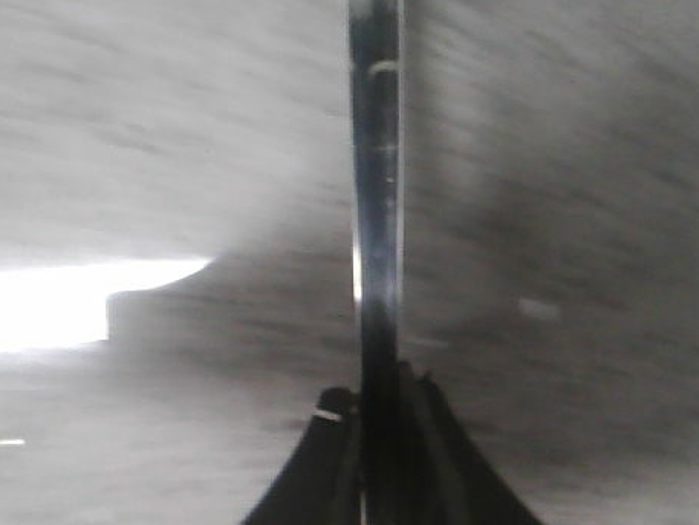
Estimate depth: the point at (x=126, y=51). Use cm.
Roughly 12.1 centimeters.
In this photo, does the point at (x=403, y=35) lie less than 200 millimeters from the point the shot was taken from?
Yes.
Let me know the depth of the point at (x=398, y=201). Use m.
Roughly 0.116 meters.
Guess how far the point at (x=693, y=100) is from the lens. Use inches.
Roughly 4.8 inches.
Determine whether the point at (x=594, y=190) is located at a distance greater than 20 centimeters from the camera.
No.
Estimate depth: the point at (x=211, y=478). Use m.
Roughly 0.139 meters.
